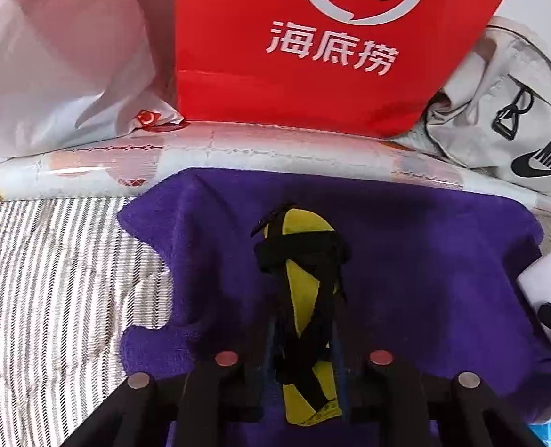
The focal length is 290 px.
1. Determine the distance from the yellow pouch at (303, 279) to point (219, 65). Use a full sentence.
Point (219, 65) lies at a distance from the yellow pouch at (303, 279) of about 0.167 m.
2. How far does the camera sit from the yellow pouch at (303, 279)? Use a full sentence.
The camera sees the yellow pouch at (303, 279) at a depth of 0.116 m.
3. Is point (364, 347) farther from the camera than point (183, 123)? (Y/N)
N
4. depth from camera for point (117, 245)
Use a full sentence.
The scene depth at point (117, 245) is 0.171 m.
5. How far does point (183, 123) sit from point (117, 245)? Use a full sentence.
As the crow flies, point (117, 245) to point (183, 123) is 0.118 m.
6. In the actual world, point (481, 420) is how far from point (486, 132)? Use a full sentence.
A string stretched from point (481, 420) to point (486, 132) would measure 0.286 m.
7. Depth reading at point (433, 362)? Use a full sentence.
The image puts point (433, 362) at a depth of 0.163 m.
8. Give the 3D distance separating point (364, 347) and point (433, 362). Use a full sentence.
Measured point to point, point (364, 347) and point (433, 362) are 0.129 m apart.
